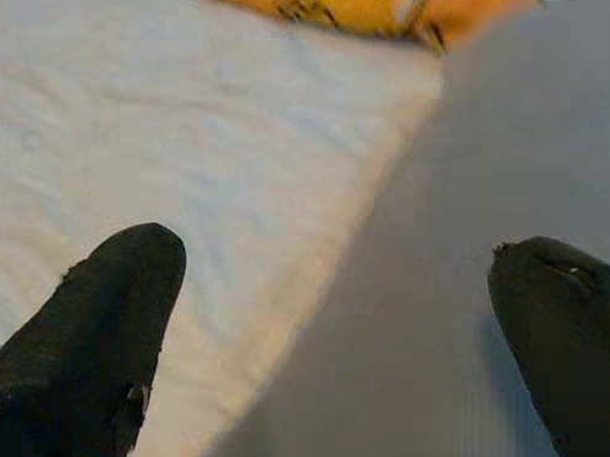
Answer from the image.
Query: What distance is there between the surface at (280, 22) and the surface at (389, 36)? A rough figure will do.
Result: about 152 millimetres
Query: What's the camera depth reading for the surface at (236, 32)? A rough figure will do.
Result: about 606 millimetres
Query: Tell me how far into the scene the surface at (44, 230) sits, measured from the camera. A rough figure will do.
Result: about 382 millimetres
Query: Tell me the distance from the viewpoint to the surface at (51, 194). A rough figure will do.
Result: about 413 millimetres
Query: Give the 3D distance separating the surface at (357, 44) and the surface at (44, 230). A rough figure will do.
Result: about 376 millimetres
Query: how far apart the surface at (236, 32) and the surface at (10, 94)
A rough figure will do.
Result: about 270 millimetres
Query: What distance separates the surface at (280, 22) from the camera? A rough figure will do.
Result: about 612 millimetres
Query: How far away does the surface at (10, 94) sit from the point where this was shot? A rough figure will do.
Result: about 546 millimetres
